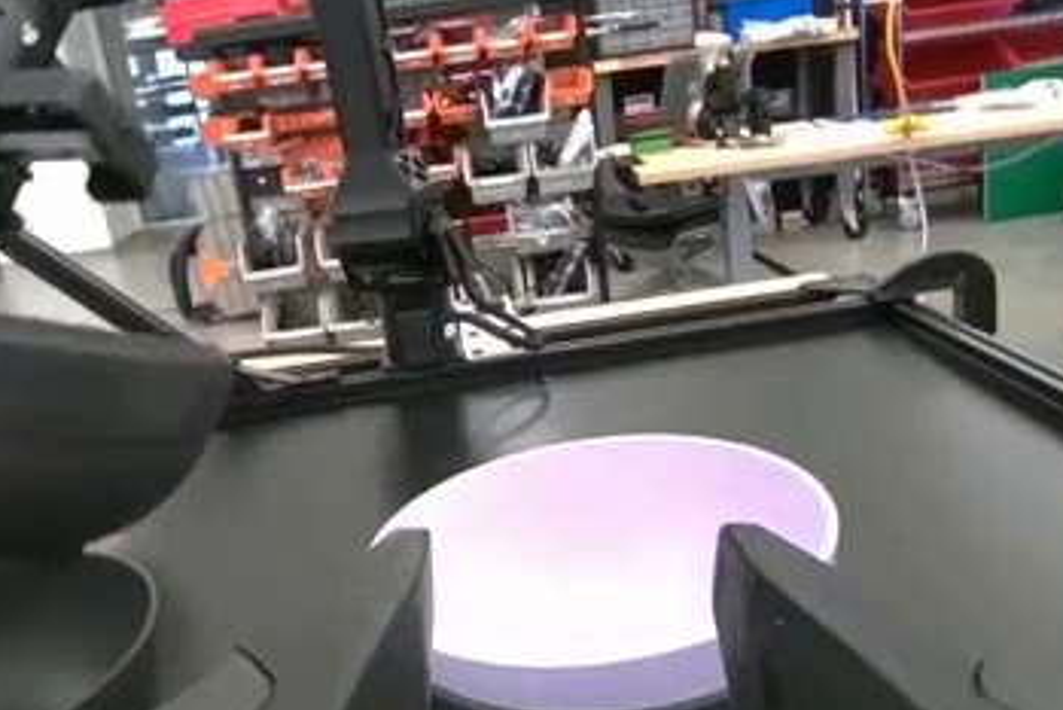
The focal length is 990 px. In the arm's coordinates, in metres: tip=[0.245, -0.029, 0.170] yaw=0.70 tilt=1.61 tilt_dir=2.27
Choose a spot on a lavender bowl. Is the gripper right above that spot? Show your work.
Lavender bowl: pixel (625, 577)
Where the gripper would land: below the image
Offset right in the image: about 0.026 m
Offset up in the image: about 0.228 m
Image right, in the arm's axes = (cos(yaw), sin(yaw)) = (cos(0.70), sin(0.70)) = (0.765, 0.644)
Image up, in the arm's axes = (-sin(yaw), cos(yaw)) = (-0.644, 0.765)
Move = offset right * image right + offset up * image up = 0.026 * (0.765, 0.644) + 0.228 * (-0.644, 0.765) = (-0.127, 0.191) m
Goal = tip + move = (0.245, -0.029) + (-0.127, 0.191) = (0.118, 0.162) m
Length of the move = sqrt((-0.127)^2 + 0.191^2) = 0.229 m
Lined up (within 0.02 m)? 0.229 >= 0.02, so no
